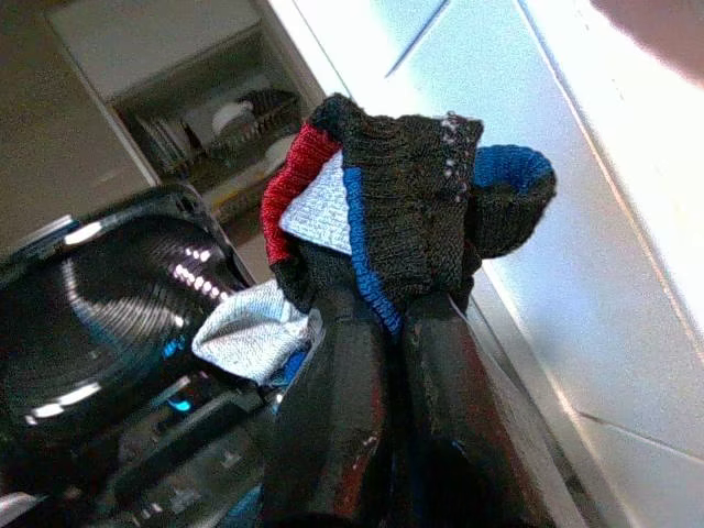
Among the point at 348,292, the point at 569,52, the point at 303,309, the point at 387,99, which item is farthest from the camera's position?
the point at 387,99

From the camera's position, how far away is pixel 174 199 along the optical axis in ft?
2.335

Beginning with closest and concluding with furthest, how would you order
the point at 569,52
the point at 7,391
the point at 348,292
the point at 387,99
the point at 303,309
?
1. the point at 348,292
2. the point at 303,309
3. the point at 569,52
4. the point at 387,99
5. the point at 7,391

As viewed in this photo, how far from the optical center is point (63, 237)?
67.6 cm

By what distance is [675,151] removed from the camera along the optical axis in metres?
0.185

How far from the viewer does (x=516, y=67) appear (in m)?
0.197

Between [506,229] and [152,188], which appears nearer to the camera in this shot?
[506,229]

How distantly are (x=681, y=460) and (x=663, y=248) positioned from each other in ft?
0.466

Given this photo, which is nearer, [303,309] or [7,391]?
[303,309]

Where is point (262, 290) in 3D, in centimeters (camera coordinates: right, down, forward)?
(-2.6, 0.9, 12.7)

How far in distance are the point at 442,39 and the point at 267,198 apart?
169mm

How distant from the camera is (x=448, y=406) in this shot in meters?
0.061

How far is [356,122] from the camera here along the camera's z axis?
0.308 feet

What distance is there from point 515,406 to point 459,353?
0.011 meters

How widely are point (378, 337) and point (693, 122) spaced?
19.1 centimetres

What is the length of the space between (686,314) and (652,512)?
19.3 cm

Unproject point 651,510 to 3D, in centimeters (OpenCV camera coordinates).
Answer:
(20.3, 17.0, 30.2)

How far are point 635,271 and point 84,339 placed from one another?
0.710 m

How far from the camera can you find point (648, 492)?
11.56 inches

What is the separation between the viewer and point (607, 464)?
0.318 meters

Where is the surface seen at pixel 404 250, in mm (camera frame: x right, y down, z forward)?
(10, -2, 87)

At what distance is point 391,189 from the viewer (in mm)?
91

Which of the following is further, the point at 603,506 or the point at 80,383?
the point at 80,383
